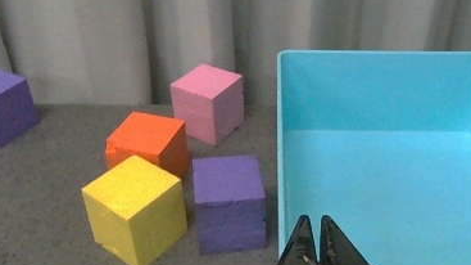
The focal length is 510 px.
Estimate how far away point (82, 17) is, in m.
0.586
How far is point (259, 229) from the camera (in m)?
0.434
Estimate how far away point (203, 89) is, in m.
0.566
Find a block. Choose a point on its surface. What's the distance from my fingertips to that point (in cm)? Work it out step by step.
Where the fingertips would meet: pixel (300, 229), depth ≈ 10.0 cm
Block: pixel (135, 203), depth ≈ 40.5 cm
Forward = object depth - fingertip depth = 40.5 - 10.0 = 30.5 cm
Right of the fingertips ≈ -10.6 cm
Down from the fingertips ≈ 4.8 cm
Straight-line distance = √(forward² + right² + down²) = √(30.5² + (-10.6)² + 4.8²) = 32.6 cm
